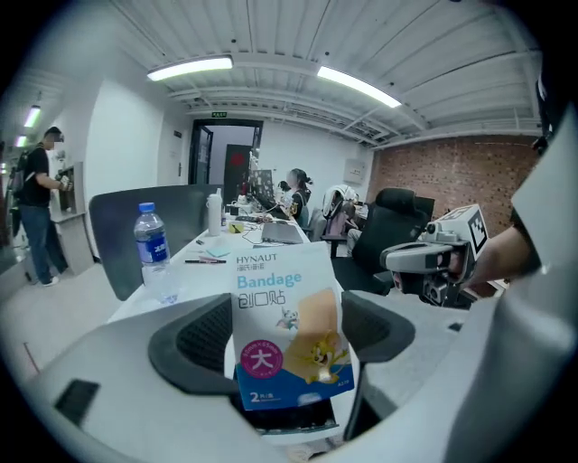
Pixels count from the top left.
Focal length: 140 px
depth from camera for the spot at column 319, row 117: About 2.75 m
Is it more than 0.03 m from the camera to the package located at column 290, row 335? Yes
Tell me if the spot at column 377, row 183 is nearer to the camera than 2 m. No
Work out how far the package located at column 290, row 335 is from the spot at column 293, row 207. About 1.18 m
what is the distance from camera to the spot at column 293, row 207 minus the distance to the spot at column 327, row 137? About -2.02 m
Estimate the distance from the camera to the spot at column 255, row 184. About 1.23 m
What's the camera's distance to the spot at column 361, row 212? About 3.09 m
